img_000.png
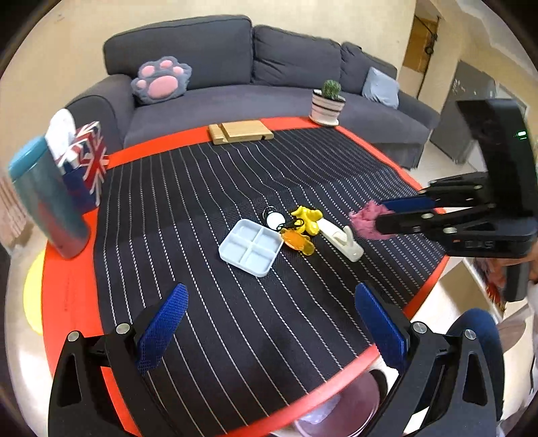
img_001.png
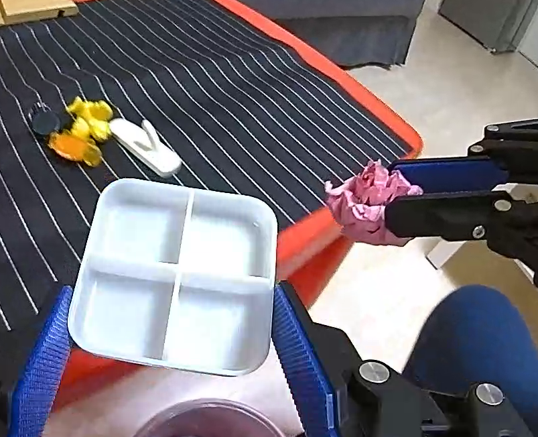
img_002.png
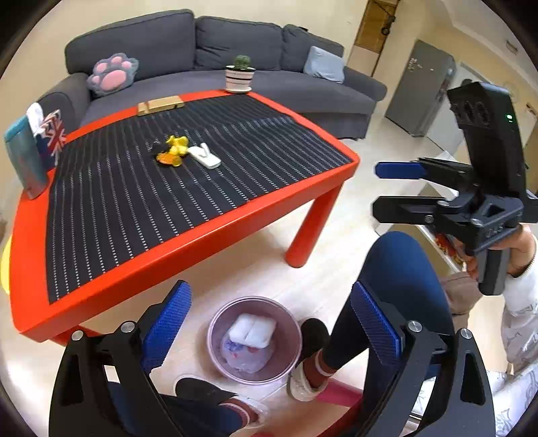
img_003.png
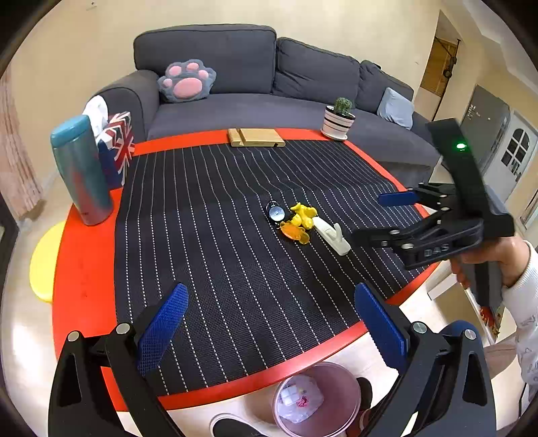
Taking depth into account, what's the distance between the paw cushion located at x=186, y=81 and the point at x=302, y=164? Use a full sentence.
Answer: As the crow flies, the paw cushion located at x=186, y=81 to the point at x=302, y=164 is 75.6 centimetres.
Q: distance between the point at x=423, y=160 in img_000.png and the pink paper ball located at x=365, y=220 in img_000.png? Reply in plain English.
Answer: Straight-line distance, the point at x=423, y=160 in img_000.png to the pink paper ball located at x=365, y=220 in img_000.png: 231.4 centimetres.
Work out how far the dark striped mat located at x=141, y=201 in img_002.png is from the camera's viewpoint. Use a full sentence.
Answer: The estimated depth of the dark striped mat located at x=141, y=201 in img_002.png from the camera is 23.7 centimetres.
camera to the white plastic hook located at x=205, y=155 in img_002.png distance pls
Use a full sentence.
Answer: By my estimate, the white plastic hook located at x=205, y=155 in img_002.png is 30.4 centimetres from the camera.
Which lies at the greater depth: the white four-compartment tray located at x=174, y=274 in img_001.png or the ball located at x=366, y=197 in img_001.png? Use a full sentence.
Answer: Seen from the camera, of the white four-compartment tray located at x=174, y=274 in img_001.png and the ball located at x=366, y=197 in img_001.png the further one is the ball.
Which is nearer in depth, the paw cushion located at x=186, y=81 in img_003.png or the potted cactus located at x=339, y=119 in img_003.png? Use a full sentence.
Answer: Comparing the paw cushion located at x=186, y=81 in img_003.png with the potted cactus located at x=339, y=119 in img_003.png, the nearer to the camera is the potted cactus.
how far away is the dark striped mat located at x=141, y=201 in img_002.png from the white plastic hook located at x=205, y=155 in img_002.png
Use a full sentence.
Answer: In the real scene, the white plastic hook located at x=205, y=155 in img_002.png and the dark striped mat located at x=141, y=201 in img_002.png are separated by 12.5 centimetres, point to point.
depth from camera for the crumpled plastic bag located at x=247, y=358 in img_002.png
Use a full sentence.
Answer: The estimated depth of the crumpled plastic bag located at x=247, y=358 in img_002.png from the camera is 51.0 centimetres.
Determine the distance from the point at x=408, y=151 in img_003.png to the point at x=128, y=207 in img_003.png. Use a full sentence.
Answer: The point at x=128, y=207 in img_003.png lies at a distance from the point at x=408, y=151 in img_003.png of about 145.6 centimetres.
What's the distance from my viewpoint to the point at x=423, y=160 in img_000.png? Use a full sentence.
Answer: The picture puts the point at x=423, y=160 in img_000.png at a depth of 172.2 centimetres.
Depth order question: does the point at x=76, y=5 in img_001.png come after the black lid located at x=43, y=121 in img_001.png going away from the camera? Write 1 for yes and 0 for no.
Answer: 1
